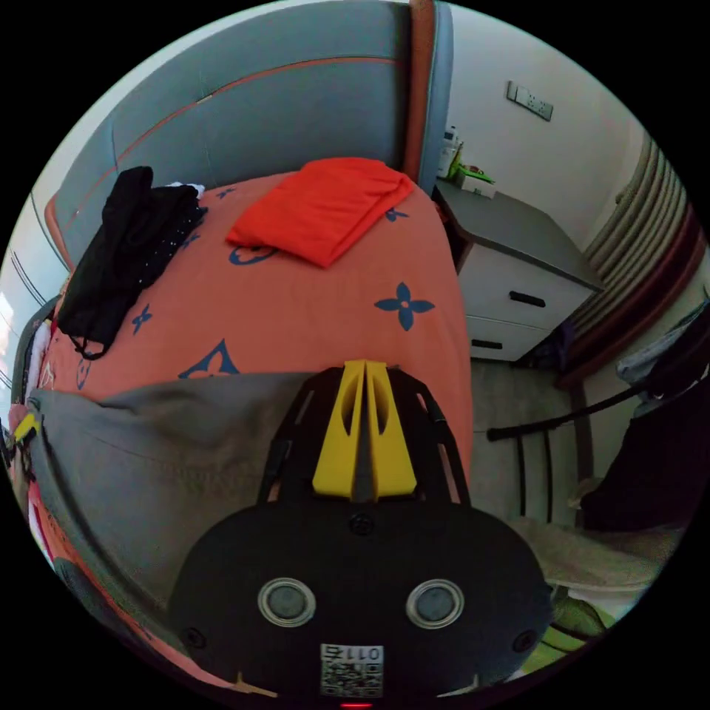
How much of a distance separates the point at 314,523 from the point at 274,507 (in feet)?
0.040

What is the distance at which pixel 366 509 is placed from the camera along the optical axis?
48 mm

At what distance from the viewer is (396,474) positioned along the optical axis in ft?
0.200

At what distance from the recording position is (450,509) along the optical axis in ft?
0.150

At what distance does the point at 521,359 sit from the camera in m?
0.697

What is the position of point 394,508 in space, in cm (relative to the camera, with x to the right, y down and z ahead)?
(1.0, 4.0, 4.7)

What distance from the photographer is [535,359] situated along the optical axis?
67.1 centimetres

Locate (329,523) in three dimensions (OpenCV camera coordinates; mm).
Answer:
(-7, 42, 44)

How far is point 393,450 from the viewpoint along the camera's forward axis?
0.068m

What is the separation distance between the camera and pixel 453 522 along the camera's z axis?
0.042 metres

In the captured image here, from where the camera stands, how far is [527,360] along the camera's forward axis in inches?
26.97

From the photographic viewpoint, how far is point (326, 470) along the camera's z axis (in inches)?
2.43

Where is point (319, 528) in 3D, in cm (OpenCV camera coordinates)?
(-0.9, 4.3, 4.2)
